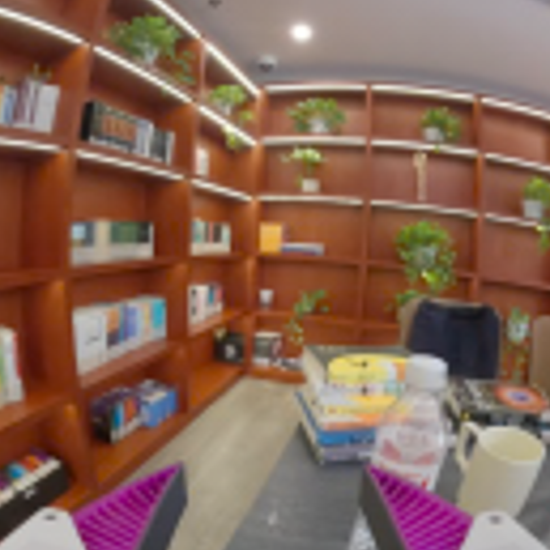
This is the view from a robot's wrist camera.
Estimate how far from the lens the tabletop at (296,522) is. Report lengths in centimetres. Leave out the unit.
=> 34.7
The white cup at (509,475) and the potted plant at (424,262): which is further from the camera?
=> potted plant
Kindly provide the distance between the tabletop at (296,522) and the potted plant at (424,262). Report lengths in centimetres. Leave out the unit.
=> 218.8
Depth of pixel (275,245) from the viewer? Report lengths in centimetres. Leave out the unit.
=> 272.9
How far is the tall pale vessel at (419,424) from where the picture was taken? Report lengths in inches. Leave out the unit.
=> 9.3
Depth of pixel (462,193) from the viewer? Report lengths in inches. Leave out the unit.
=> 93.2
